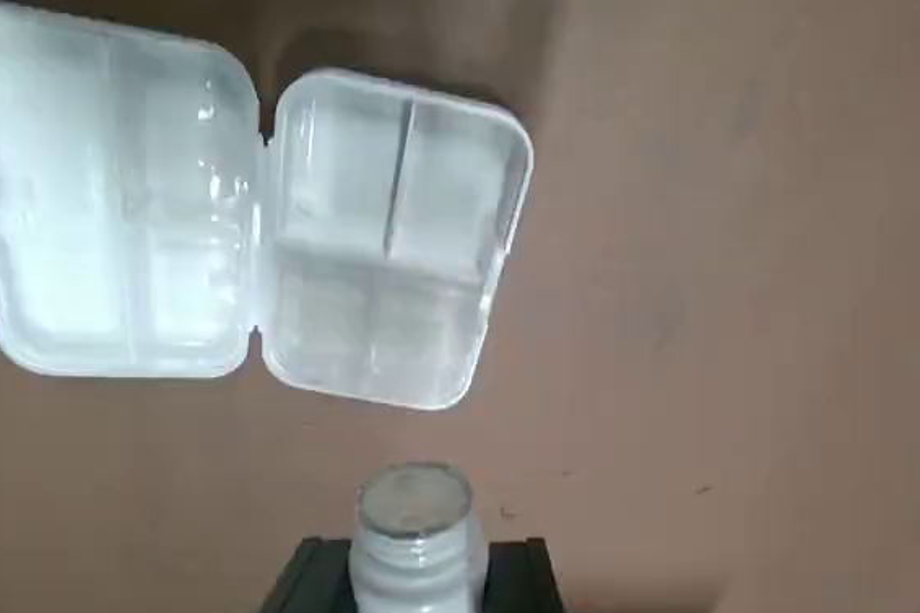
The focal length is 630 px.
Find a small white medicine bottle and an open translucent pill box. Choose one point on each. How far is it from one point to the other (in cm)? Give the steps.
Small white medicine bottle: pixel (413, 578), depth ≈ 11.5 cm
Open translucent pill box: pixel (394, 243), depth ≈ 20.3 cm
Gap across the image ≈ 8.0 cm
Depth gap = 20.3 − 11.5 = 8.8 cm
Total distance = √(gap across the image² + depth gap²) = √(8.0² + 8.8²) = 11.9 cm
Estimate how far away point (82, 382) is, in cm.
23.7
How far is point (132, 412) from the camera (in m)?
0.25
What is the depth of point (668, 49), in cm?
19.2
